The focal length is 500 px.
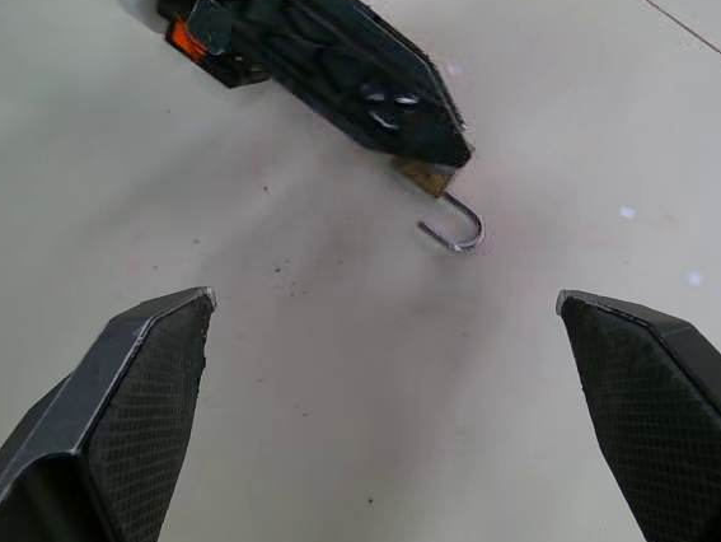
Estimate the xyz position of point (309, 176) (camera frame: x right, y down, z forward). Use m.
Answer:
(-0.020, -0.038, 0.200)

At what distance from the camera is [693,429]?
6.5 cm

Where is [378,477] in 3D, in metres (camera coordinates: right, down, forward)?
(0.005, 0.061, 0.148)

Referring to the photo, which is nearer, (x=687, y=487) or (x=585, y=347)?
(x=687, y=487)

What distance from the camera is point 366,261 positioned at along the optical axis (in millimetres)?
189

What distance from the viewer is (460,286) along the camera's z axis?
7.32 inches

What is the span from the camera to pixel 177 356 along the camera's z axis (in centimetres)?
8.2

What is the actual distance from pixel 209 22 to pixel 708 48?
0.232 m

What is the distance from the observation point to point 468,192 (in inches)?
7.85

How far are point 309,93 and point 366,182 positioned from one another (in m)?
0.051

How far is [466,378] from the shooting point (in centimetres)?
16.8

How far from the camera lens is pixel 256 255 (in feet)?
0.618

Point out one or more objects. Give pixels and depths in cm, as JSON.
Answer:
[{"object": "padlock", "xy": [424, 176], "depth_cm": 20.0}]

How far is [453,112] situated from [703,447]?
121mm

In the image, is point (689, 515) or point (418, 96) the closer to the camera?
point (689, 515)

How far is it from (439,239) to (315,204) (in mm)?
50

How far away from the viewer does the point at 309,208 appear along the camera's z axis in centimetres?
19.6

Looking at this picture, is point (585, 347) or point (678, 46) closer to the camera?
point (585, 347)
